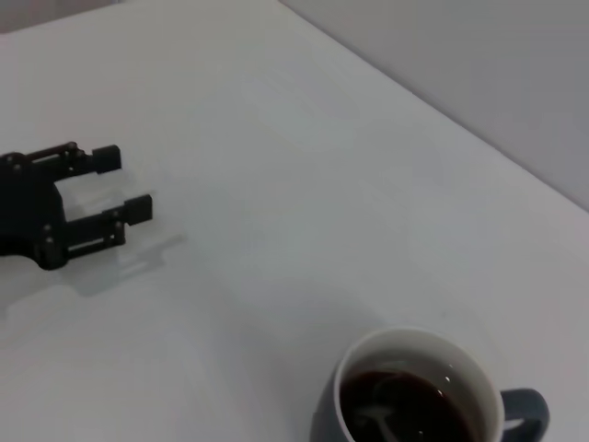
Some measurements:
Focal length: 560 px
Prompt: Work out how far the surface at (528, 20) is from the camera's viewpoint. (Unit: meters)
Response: 0.422 m

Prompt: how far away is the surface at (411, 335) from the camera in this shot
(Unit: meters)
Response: 0.292 m

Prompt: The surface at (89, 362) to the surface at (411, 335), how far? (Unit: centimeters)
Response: 20.2 cm

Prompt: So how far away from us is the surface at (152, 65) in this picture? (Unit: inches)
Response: 22.6 in

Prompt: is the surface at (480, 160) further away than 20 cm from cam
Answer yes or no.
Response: yes

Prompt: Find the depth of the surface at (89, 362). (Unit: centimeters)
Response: 35.3 cm

